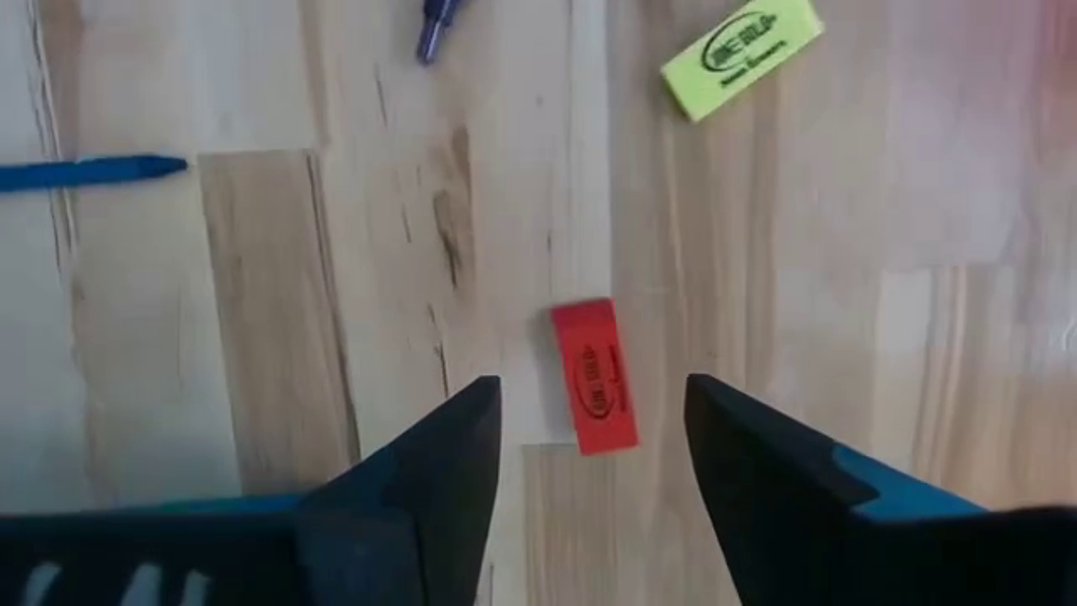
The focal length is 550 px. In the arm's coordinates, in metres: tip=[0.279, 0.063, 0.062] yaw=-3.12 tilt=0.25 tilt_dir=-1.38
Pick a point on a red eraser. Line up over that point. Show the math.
Red eraser: at (584, 322)
Going straight down, the gripper lands at: (590, 338)
Error right in the image ≈ -0.002 m
Error up in the image ≈ 0.005 m
Image right, in the arm's axes = (cos(yaw), sin(yaw)) = (cos(-3.12), sin(-3.12)) = (-1.000, -0.022)
Image up, in the arm's axes = (-sin(yaw), cos(yaw)) = (0.022, -1.000)
Move = error right × image right + error up × image up = -0.002 × (-1.000, -0.022) + 0.005 × (0.022, -1.000) = (0.002, -0.005) m
Goal = tip + move = (0.279, 0.063) + (0.002, -0.005) = (0.281, 0.058) m
Length of the move = √(0.002² + (-0.005)²) = 0.005 m
Lined up before the move (within 0.02 m)? 0.005 < 0.02, so yes
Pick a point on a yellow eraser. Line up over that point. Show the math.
Yellow eraser: at (771, 27)
Going straight down, the gripper lands at: (590, 338)
Error right in the image ≈ 0.053 m
Error up in the image ≈ 0.095 m
Image right, in the arm's axes = (cos(yaw), sin(yaw)) = (cos(-3.12), sin(-3.12)) = (-1.000, -0.022)
Image up, in the arm's axes = (-sin(yaw), cos(yaw)) = (0.022, -1.000)
Move = error right × image right + error up × image up = 0.053 × (-1.000, -0.022) + 0.095 × (0.022, -1.000) = (-0.051, -0.096) m
Goal = tip + move = (0.279, 0.063) + (-0.051, -0.096) = (0.228, -0.033) m
Length of the move = √((-0.051)² + (-0.096)²) = 0.109 m
Lined up before the move (within 0.02 m)? 0.109 ≥ 0.02, so no
